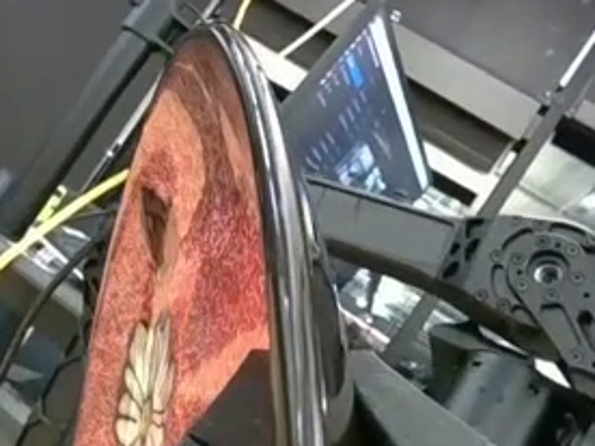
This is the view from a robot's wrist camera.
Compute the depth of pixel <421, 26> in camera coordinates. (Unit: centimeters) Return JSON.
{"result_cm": 328.6}
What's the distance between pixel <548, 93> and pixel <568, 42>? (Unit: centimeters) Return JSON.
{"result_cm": 25.0}
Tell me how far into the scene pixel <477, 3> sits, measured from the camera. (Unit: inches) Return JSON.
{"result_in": 129.4}
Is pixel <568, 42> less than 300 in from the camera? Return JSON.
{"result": true}
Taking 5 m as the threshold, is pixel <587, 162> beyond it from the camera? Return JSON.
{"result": false}
